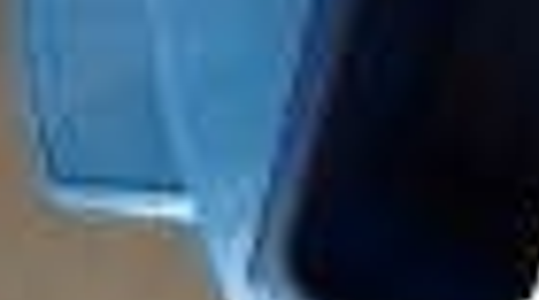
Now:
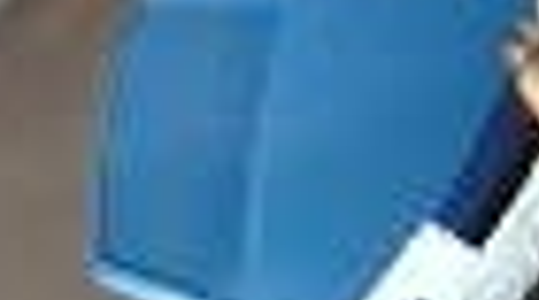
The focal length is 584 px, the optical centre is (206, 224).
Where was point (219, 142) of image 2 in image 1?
[137, 24]
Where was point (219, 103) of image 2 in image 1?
out of view
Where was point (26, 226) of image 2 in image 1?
out of view
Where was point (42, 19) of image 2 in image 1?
out of view
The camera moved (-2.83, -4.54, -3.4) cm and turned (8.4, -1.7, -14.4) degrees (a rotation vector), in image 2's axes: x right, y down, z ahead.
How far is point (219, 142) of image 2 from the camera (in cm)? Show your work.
In image 1: (137, 24)
Lens distortion: too large to triangulate
Estimated depth ≈ 75.0 cm
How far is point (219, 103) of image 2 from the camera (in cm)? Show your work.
In image 1: out of view, so can't triangulate
Estimated depth ≈ 75.4 cm
